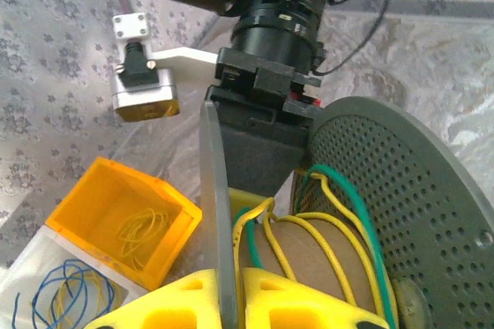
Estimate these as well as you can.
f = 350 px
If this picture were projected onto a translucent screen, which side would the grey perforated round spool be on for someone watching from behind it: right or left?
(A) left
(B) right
A

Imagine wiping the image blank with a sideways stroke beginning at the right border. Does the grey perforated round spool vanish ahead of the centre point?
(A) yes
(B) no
A

